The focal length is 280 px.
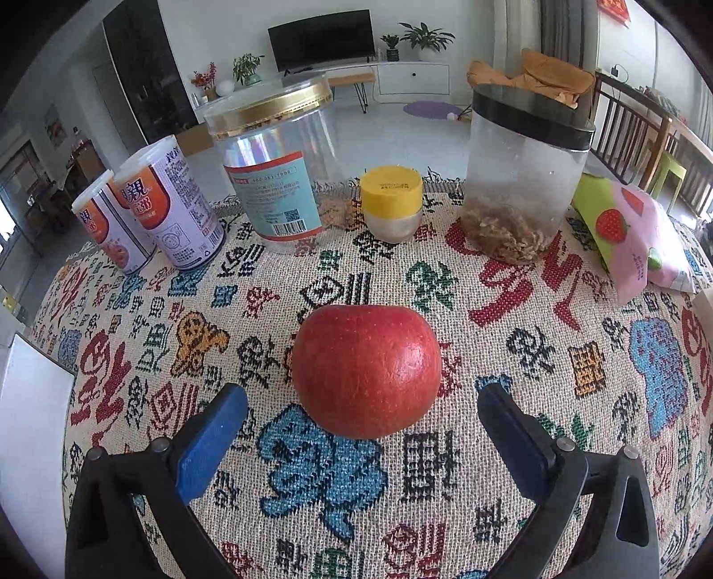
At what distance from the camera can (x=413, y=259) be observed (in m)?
0.20

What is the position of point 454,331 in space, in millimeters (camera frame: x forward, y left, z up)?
(163, -58, -15)

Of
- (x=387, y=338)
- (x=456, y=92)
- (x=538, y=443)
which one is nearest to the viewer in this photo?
(x=538, y=443)

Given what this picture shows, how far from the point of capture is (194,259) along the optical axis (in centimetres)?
21.6

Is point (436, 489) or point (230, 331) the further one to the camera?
point (230, 331)

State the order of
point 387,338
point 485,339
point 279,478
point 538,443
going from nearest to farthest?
point 538,443 → point 387,338 → point 279,478 → point 485,339

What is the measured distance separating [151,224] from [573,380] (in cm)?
32.9

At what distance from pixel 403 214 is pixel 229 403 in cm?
16.0

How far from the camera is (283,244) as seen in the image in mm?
206

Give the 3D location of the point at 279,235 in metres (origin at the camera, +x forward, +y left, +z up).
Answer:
(0.197, 0.062, 0.054)

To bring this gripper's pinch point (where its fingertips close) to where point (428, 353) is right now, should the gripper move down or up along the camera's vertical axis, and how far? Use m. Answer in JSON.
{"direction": "up", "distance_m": 0.018}

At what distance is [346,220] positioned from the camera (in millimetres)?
220

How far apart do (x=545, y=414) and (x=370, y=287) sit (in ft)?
0.46

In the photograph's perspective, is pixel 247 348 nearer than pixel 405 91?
Yes

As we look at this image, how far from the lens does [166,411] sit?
0.15 m

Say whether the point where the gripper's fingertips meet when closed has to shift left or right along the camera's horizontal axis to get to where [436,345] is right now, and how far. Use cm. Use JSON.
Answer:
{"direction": "right", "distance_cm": 3.0}

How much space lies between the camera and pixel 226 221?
259 millimetres

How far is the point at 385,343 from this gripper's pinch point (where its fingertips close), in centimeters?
4.1

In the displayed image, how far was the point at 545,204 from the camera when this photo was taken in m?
0.15

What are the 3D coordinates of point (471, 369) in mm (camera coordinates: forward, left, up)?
(147, -64, -37)

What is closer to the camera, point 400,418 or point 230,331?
point 400,418

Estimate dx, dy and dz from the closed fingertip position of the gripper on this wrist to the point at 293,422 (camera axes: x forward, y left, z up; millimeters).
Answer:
(14, 39, -29)

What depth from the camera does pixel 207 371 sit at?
16.5 cm

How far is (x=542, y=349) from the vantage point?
0.15 meters

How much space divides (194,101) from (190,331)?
295.9 centimetres

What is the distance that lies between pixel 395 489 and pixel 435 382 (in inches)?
2.55

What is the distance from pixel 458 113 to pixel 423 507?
2.29 m
